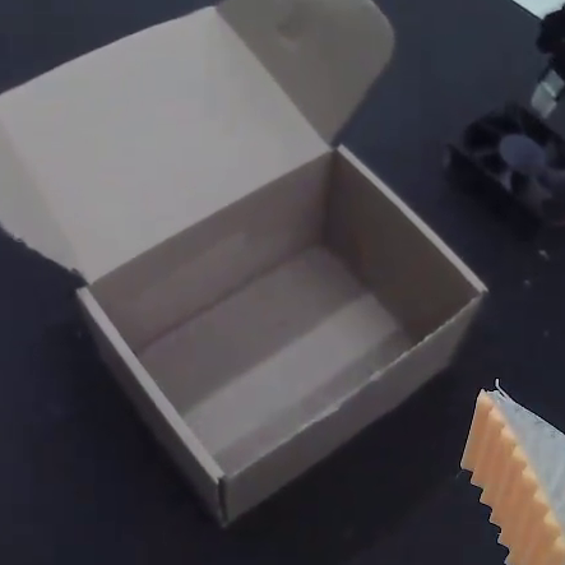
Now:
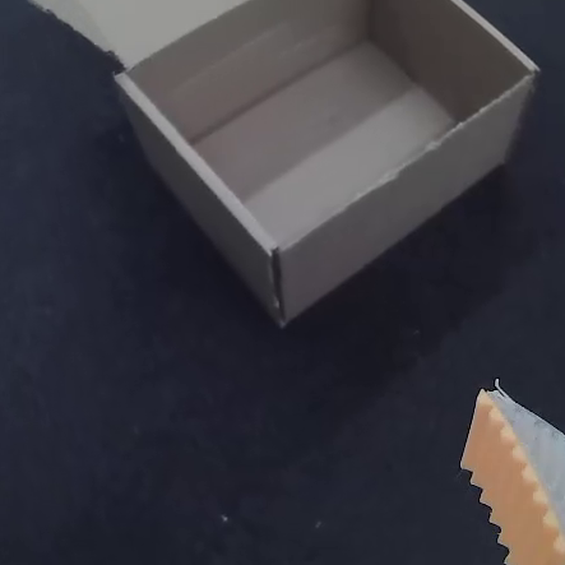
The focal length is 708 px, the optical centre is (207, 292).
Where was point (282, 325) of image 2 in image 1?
[224, 526]
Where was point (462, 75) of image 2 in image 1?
[411, 287]
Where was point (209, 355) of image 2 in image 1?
[156, 551]
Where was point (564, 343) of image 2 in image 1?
[493, 538]
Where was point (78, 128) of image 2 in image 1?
[37, 320]
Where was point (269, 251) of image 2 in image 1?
[216, 479]
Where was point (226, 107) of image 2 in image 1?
[180, 313]
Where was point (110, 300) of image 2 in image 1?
[64, 494]
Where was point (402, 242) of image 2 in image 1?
[342, 451]
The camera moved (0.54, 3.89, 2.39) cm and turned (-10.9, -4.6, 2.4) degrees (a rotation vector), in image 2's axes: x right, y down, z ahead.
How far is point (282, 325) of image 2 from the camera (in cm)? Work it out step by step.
In image 1: (224, 526)
Lens distortion: too large to triangulate
Estimated depth ≈ 36.0 cm
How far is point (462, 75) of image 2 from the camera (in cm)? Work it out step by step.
In image 1: (411, 287)
Lens distortion: too large to triangulate
Estimated depth ≈ 36.1 cm
